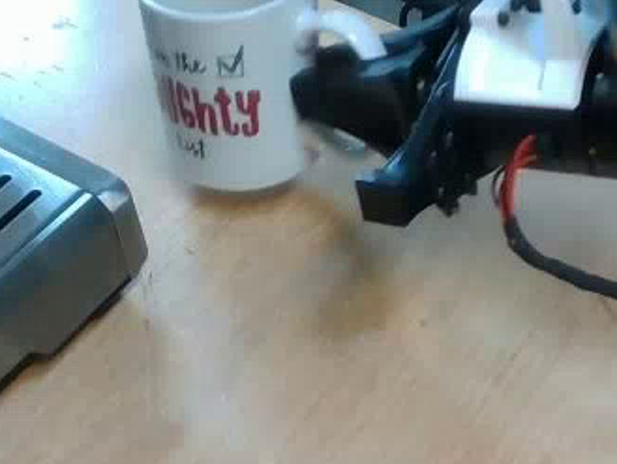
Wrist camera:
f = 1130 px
deeper object, the mug at <224, 55> vs the spot at pixel <49, 123>: the spot at pixel <49, 123>
deeper object, the spot at pixel <574, 111> vs the spot at pixel <188, 119>: the spot at pixel <188, 119>
deeper object, the spot at pixel <74, 175> vs the spot at pixel <90, 138>: the spot at pixel <90, 138>
the spot at pixel <171, 273> depth (from camera): 0.532 metres
